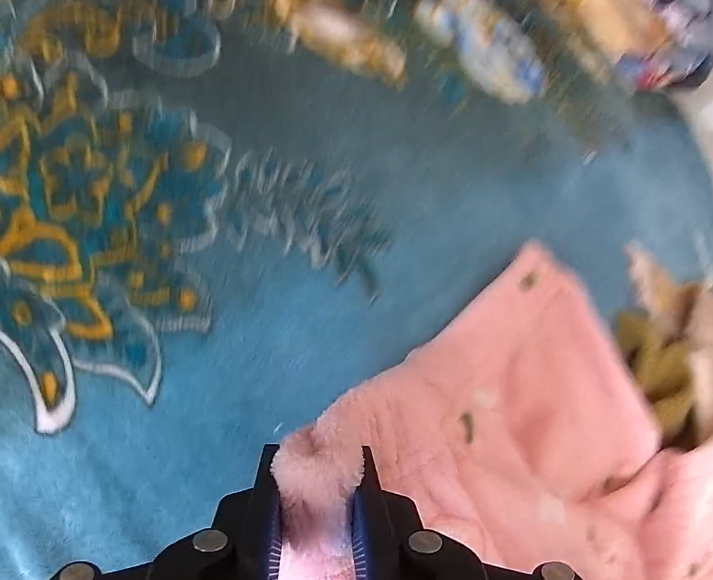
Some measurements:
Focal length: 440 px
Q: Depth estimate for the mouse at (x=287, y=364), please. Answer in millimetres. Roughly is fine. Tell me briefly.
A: I don't see a mouse.
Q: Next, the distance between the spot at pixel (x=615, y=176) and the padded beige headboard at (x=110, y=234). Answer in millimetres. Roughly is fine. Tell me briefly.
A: I don't see a padded beige headboard.
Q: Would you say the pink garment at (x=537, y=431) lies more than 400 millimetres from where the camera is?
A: No.
